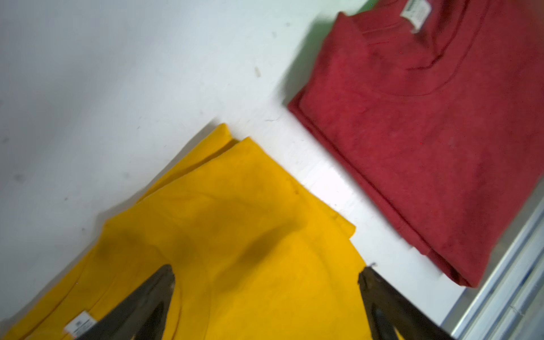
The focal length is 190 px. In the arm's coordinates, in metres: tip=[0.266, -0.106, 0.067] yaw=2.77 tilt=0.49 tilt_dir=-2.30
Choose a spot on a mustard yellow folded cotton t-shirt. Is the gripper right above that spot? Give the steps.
Mustard yellow folded cotton t-shirt: pixel (235, 230)
Where the gripper would land: (258, 240)
Offset right in the picture ≈ -0.016 m
Offset up in the picture ≈ 0.008 m
Picture right, in the arm's axes = (cos(yaw), sin(yaw)) = (cos(2.77), sin(2.77)) = (-0.932, 0.363)
Picture up, in the arm's axes = (-sin(yaw), cos(yaw)) = (-0.363, -0.932)
Move = offset right × picture right + offset up × picture up = -0.016 × (-0.932, 0.363) + 0.008 × (-0.363, -0.932) = (0.012, -0.013) m
Target = tip + move = (0.266, -0.106) + (0.012, -0.013) = (0.278, -0.119) m
Distance to move = √(0.012² + (-0.013)²) = 0.018 m
Lined up (within 0.02 m)? 0.018 < 0.02, so yes
